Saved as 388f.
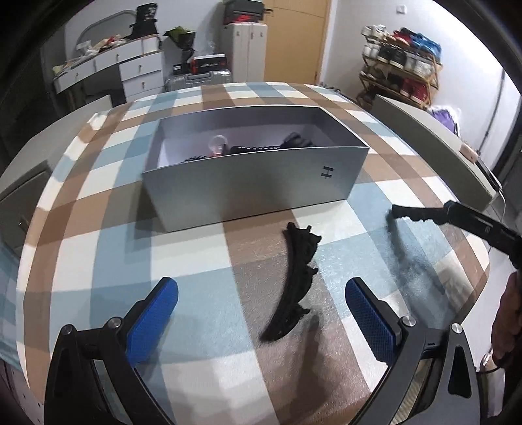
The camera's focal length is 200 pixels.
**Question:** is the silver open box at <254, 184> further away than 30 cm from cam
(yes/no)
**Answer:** no

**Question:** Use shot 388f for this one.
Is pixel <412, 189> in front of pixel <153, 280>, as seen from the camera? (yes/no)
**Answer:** no

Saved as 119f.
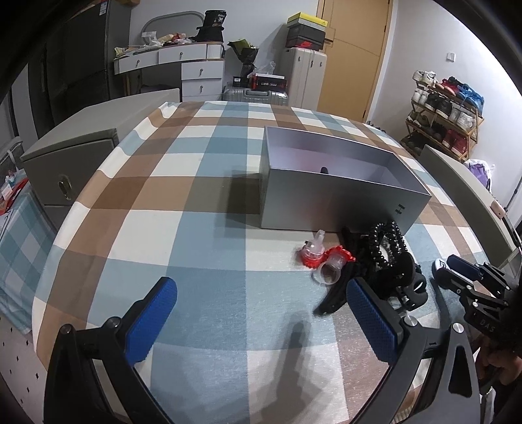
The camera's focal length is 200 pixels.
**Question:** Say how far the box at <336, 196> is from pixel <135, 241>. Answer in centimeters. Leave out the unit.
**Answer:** 18.1

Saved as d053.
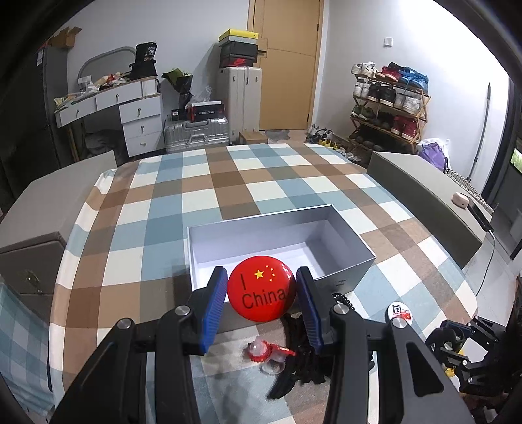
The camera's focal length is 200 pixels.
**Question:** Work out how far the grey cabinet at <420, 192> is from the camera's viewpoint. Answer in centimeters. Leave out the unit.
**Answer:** 39.1

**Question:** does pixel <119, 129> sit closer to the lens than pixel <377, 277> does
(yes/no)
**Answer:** no

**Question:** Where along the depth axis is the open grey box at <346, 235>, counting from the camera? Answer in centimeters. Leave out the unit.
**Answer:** 23.0

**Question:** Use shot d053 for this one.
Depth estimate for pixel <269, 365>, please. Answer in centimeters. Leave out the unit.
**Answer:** 15.8

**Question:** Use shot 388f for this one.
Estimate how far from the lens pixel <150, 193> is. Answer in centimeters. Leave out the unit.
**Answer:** 12.4

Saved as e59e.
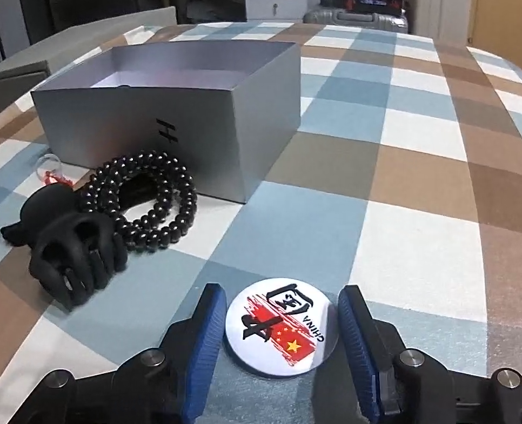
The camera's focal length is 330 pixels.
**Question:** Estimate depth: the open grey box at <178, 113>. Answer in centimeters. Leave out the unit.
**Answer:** 15.6

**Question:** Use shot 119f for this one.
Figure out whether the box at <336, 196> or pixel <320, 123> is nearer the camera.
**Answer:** box at <336, 196>

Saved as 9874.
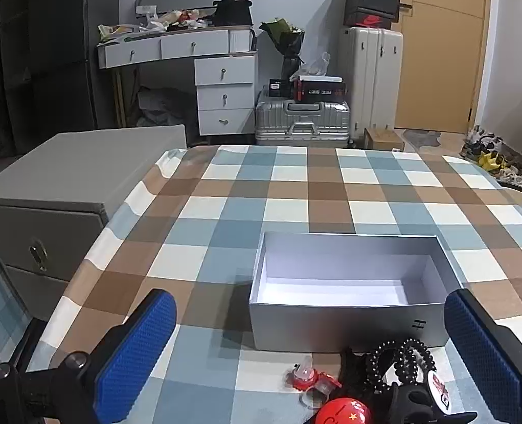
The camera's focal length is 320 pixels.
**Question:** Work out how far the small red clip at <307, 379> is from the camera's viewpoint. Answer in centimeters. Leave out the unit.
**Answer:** 22.6

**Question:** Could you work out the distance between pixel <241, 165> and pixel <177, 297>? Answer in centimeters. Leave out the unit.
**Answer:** 33.6

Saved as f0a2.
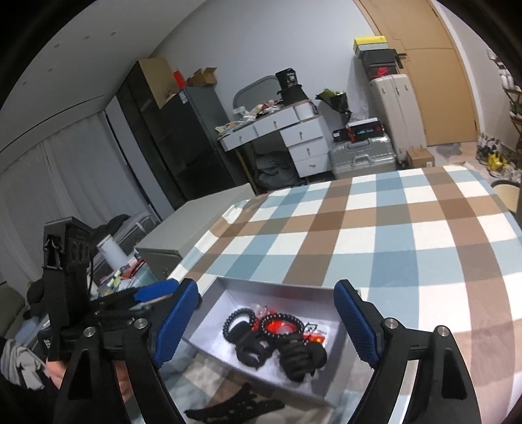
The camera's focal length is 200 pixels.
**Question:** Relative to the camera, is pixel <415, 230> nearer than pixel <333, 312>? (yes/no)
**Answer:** no

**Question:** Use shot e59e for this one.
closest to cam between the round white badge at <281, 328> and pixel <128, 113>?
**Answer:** round white badge at <281, 328>

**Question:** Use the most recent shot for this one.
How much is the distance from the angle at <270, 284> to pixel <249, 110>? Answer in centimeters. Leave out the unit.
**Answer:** 214.3

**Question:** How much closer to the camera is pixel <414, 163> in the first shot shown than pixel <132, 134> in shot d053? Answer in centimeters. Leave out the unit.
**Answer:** 97.6

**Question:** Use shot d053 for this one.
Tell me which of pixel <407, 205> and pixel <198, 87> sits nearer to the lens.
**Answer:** pixel <407, 205>

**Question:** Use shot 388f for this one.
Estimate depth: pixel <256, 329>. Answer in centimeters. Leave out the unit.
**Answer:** 11.8

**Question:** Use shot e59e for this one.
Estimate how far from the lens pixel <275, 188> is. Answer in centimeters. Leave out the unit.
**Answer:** 18.8

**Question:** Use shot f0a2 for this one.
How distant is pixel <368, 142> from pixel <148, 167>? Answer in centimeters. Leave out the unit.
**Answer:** 279.3

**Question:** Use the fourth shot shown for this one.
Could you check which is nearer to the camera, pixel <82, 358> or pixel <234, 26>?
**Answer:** pixel <82, 358>

